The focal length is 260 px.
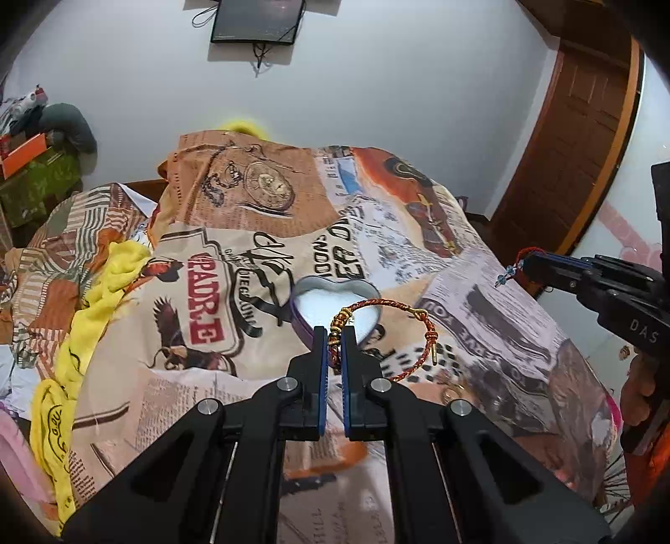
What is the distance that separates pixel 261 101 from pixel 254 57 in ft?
0.82

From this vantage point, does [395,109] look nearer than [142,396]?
No

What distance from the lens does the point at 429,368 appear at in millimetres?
221

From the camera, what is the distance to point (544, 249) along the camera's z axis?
1449 millimetres

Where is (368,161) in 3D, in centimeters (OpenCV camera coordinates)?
(9.7, -32.9, 73.0)

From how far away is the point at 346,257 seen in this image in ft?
1.24

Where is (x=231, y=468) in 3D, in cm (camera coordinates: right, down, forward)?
(-2.4, 4.6, 4.3)

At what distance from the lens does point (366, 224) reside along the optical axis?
0.45 meters

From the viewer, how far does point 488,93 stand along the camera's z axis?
122.9cm

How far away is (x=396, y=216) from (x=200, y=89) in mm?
1173

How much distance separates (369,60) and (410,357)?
141.8cm

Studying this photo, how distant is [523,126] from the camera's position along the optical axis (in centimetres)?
145.0

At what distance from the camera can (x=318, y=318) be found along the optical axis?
0.870ft

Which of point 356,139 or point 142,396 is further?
point 356,139

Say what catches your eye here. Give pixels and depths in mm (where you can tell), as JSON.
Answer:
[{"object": "gold ring", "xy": [450, 393]}, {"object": "heart-shaped tin", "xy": [335, 306]}, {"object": "red-and-gold braided bracelet", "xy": [402, 330]}, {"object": "patterned newspaper-print bedspread", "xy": [481, 301], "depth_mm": 333}, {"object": "wooden door", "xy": [582, 138]}]

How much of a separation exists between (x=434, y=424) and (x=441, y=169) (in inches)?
74.12

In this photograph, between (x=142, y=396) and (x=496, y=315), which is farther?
(x=496, y=315)

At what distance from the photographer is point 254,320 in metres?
0.27
